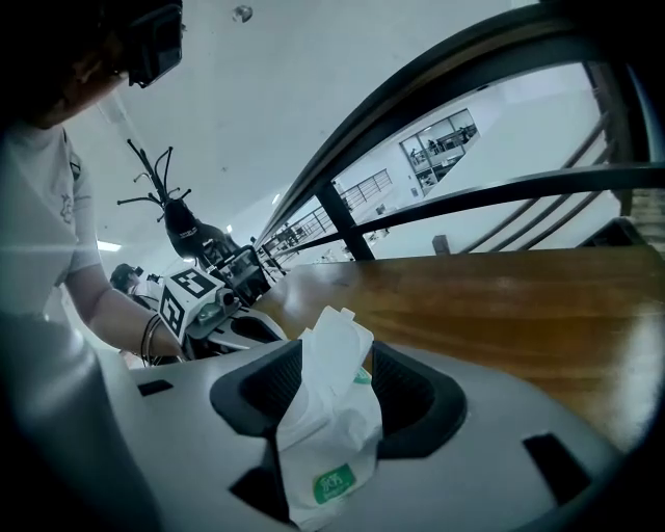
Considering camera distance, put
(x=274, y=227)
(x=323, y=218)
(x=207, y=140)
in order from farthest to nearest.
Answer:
(x=323, y=218)
(x=207, y=140)
(x=274, y=227)

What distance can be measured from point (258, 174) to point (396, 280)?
189.63 inches

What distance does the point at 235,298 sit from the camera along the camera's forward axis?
219 mm

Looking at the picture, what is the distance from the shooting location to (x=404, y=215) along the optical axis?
0.322 metres

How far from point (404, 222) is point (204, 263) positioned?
0.793 metres

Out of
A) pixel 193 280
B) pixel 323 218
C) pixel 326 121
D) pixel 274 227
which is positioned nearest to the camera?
pixel 193 280

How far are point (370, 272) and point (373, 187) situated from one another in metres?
5.973

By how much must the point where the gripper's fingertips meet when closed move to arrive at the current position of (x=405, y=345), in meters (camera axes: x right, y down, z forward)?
(0.085, 0.033, 0.042)

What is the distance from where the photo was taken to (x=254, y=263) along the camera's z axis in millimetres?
1212

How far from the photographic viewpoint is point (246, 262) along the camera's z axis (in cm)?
115.1

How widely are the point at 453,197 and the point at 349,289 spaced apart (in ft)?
0.857

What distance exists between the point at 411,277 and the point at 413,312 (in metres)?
0.067

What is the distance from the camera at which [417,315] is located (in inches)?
6.66

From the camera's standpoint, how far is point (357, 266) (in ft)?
1.223

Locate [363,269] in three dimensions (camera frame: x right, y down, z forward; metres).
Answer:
(0.068, 0.010, 0.346)

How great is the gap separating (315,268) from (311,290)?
15.2 cm

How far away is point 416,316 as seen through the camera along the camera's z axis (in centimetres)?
16.9

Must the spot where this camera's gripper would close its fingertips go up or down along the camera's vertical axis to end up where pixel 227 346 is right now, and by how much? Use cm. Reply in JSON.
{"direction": "down", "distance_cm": 4.3}

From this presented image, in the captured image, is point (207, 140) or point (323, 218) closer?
point (207, 140)

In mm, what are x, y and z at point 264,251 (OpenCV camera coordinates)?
(-781, -150, 1709)

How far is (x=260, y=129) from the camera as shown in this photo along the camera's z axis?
2.716m

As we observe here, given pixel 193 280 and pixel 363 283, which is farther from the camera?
pixel 363 283

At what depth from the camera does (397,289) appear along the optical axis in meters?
0.227

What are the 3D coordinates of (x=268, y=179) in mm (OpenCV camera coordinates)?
(-1866, -2498, 4059)

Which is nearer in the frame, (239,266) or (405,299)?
(405,299)

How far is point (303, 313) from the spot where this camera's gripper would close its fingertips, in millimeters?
242

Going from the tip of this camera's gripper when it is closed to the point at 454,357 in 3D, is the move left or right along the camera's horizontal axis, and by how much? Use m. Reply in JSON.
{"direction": "right", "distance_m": 0.115}
